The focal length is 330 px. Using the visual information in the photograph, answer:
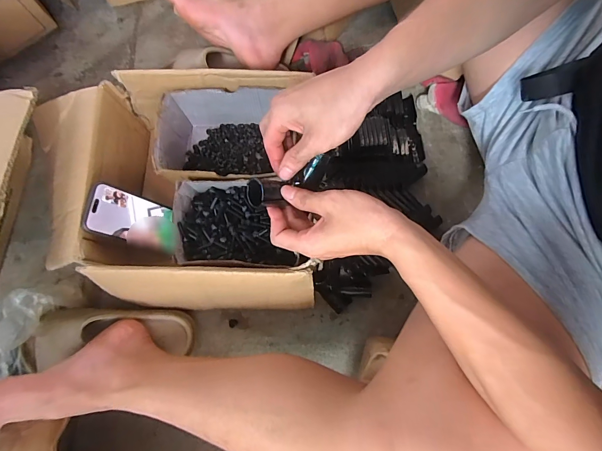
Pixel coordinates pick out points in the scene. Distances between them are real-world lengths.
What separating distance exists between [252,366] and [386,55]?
1.193ft

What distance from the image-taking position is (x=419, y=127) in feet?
1.986

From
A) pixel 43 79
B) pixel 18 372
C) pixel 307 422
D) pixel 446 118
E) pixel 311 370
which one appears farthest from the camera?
pixel 43 79

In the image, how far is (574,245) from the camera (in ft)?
1.199

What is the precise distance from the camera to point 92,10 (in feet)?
2.337

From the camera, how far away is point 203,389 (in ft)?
1.243

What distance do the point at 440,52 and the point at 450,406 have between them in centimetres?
30.9

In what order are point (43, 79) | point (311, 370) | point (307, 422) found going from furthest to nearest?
point (43, 79), point (311, 370), point (307, 422)

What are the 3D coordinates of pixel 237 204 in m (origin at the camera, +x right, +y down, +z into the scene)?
(-0.093, -0.031, 0.484)

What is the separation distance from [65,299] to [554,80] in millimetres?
723

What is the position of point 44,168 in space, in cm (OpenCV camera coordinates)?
(-47.2, -10.5, 60.7)

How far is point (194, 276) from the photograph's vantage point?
415 mm

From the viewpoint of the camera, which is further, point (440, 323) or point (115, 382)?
point (115, 382)

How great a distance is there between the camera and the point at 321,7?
0.511 metres

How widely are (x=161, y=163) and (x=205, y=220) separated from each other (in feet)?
0.374

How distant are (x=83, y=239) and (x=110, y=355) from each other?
0.157 meters

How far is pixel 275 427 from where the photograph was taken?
339 millimetres

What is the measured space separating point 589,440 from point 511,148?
1.100 feet

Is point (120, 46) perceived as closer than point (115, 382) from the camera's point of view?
No

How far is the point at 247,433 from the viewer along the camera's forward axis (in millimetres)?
347

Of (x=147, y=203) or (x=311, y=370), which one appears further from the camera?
(x=147, y=203)

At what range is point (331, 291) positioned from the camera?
0.515 metres

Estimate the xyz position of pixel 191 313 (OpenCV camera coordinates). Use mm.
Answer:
(-175, 141, 529)
